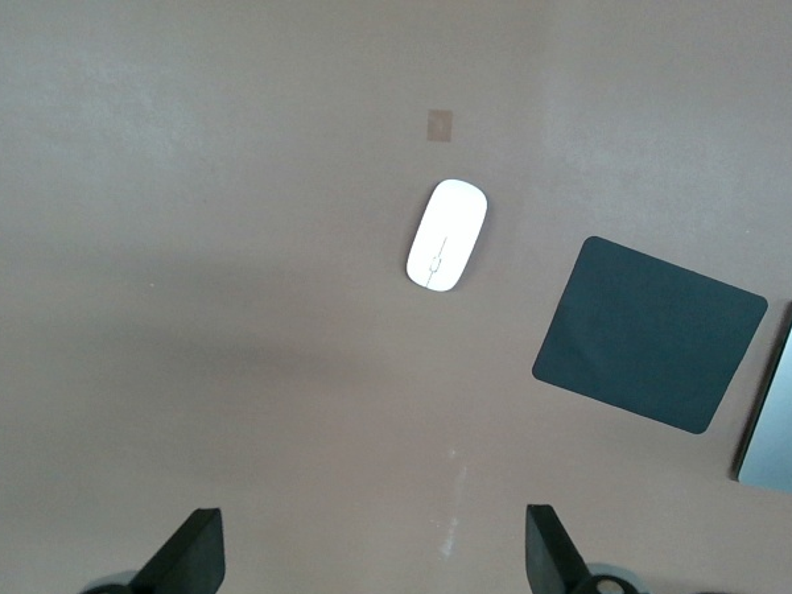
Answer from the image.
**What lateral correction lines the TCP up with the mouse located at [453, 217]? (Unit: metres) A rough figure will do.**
right 0.05 m

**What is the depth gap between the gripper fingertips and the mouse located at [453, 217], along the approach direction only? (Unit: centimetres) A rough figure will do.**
37 cm

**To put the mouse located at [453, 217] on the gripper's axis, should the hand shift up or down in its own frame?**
up

